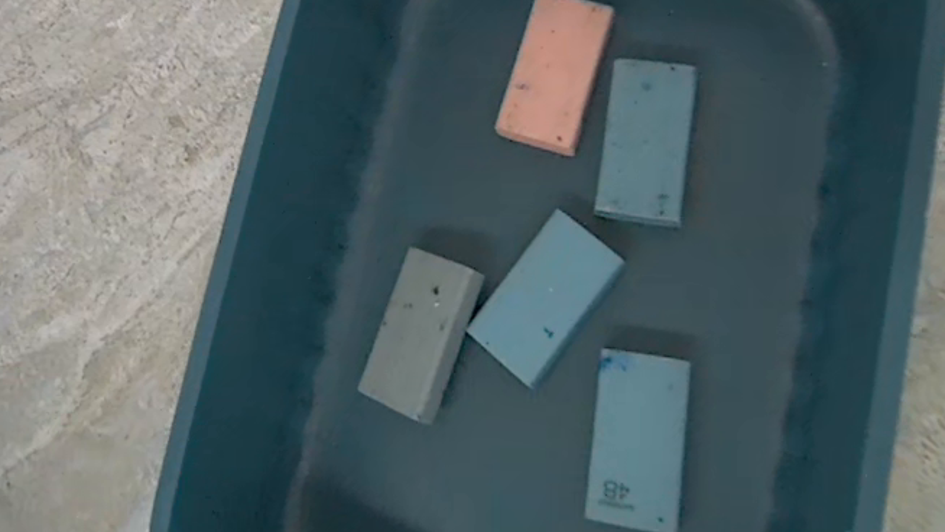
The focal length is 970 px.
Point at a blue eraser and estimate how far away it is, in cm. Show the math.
Location: (564, 271)
Opposite edges: (498, 360), (591, 236)
Size in pixels = sqrt((591 - 498)^2 + (360 - 236)^2) = 155 px
Physical size: about 4.3 cm
Depth = focal length * physical size / size in pixels = 970 * 4.3 / 155 = 26.9 cm
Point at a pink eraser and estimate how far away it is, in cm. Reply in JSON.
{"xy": [564, 35], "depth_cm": 30.1}
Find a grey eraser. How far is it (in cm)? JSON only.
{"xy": [429, 307], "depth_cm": 29.1}
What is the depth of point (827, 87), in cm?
28.4
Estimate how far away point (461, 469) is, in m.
0.29
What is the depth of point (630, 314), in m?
0.29
